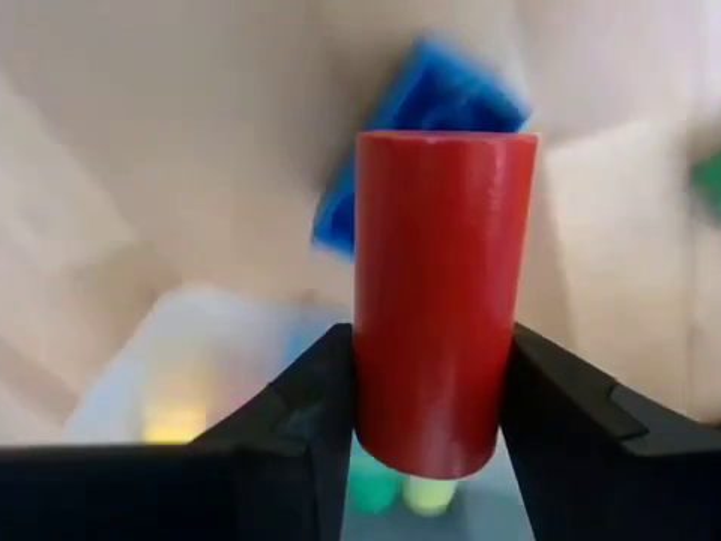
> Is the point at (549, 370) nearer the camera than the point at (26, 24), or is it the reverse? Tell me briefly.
That would be the point at (549, 370).
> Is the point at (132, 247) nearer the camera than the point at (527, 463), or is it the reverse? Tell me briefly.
That would be the point at (527, 463).
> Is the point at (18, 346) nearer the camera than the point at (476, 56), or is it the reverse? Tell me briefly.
That would be the point at (476, 56).
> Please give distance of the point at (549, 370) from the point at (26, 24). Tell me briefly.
I get 6.2 inches.
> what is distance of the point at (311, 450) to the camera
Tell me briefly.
Its depth is about 2.4 inches.
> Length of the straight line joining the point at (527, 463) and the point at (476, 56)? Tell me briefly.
roughly 4.2 inches
